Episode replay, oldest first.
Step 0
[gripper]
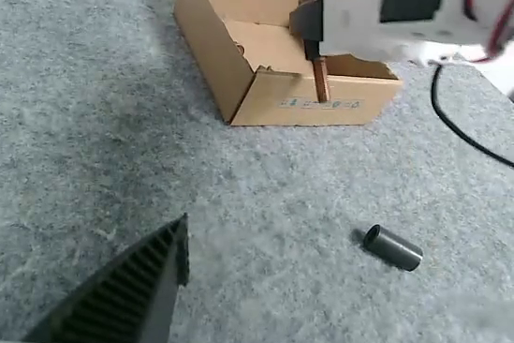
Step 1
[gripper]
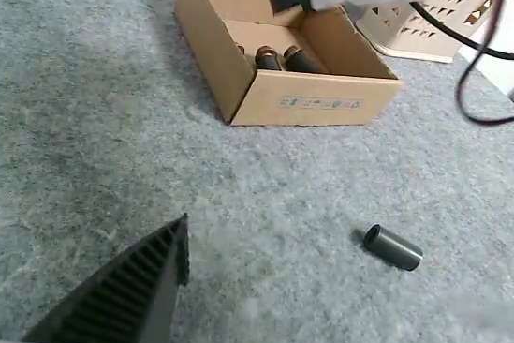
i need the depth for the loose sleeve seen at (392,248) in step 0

27.8 cm

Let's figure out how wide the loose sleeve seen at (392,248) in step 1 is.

1.9 cm

